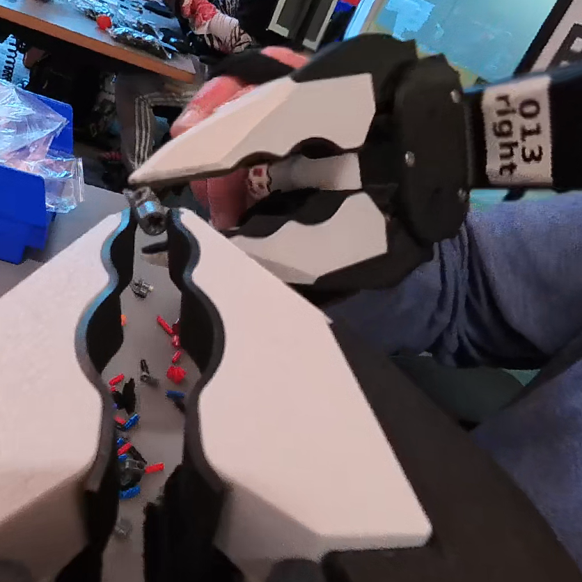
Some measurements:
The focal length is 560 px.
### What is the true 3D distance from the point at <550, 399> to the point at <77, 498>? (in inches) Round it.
17 inches

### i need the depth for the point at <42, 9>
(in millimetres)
1533 millimetres

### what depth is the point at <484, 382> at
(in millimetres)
647 millimetres

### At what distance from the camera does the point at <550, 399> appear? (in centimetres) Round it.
45 centimetres

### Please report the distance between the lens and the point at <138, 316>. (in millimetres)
516 millimetres

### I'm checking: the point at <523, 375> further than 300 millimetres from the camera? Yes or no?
Yes

